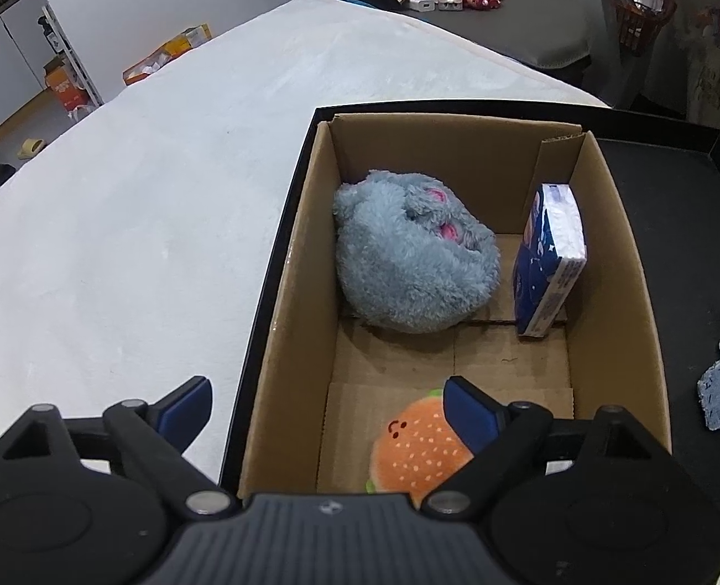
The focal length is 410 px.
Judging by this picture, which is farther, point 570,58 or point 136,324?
point 570,58

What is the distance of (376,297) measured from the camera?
0.672 ft

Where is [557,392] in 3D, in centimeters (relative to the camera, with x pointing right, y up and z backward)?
(11.1, -5.6, -20.6)

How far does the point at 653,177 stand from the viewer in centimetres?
28.8

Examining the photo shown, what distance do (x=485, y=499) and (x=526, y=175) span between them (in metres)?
0.210

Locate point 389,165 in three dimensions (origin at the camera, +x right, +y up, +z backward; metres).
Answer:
(0.018, 0.074, -0.233)

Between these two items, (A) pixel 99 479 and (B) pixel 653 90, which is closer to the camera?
(A) pixel 99 479

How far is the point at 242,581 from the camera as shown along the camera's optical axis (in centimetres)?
4.1

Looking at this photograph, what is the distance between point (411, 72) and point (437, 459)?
0.400m

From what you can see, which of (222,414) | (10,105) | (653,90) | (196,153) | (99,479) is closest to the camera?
(99,479)

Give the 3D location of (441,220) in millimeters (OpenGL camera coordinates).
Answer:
(43, 37, -210)

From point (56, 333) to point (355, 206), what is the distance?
0.286 metres

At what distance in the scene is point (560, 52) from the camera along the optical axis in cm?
46.7

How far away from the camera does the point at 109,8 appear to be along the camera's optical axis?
0.964m

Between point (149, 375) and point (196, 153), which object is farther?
point (196, 153)

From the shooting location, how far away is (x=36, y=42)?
1.477 meters

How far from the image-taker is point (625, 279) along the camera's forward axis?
156 mm

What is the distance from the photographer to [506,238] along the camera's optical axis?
0.881ft

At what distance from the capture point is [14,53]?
1425 mm

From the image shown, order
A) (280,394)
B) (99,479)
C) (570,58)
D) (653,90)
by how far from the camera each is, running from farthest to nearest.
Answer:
(653,90), (570,58), (280,394), (99,479)

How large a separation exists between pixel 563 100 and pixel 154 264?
1.360 ft

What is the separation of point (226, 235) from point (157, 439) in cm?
26.1

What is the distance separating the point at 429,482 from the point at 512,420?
8.5 cm
